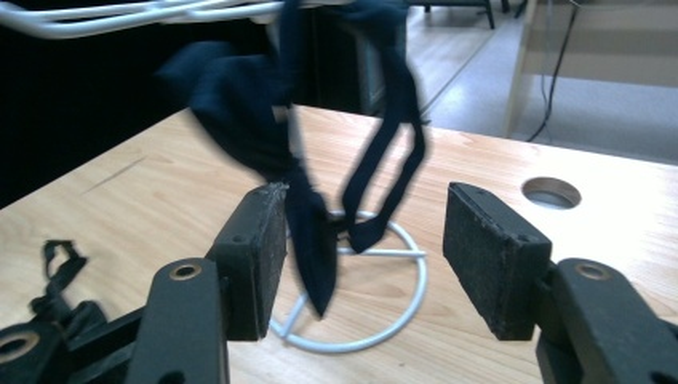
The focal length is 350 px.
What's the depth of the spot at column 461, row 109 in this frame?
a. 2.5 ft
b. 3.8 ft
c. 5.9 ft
c
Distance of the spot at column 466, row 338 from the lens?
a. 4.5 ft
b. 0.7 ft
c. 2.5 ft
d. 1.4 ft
b
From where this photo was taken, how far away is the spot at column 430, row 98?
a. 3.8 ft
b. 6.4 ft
b
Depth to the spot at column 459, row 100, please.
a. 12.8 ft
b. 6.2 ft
b
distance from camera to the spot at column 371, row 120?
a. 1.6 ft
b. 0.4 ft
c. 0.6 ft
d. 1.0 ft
a
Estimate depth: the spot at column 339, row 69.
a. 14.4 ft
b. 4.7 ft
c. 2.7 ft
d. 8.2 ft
b
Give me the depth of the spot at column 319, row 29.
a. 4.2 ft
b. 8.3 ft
a
